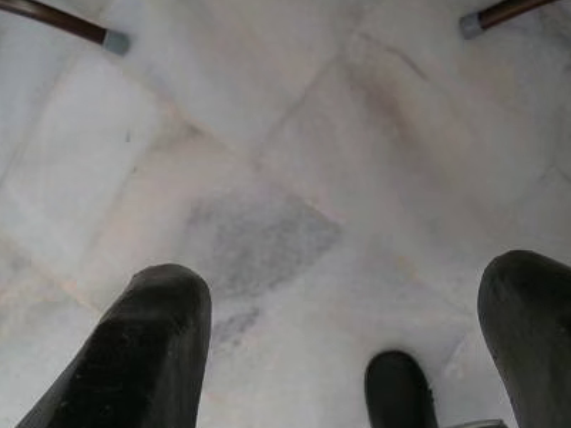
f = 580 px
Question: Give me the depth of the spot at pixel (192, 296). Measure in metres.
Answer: 0.086

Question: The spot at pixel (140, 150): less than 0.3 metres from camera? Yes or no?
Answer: no

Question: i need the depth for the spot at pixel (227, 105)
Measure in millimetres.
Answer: 721

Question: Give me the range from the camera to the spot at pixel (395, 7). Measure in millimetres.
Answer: 715

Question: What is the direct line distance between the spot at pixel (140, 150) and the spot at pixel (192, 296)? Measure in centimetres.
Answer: 66.7

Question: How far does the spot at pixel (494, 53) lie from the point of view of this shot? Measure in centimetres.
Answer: 68.9

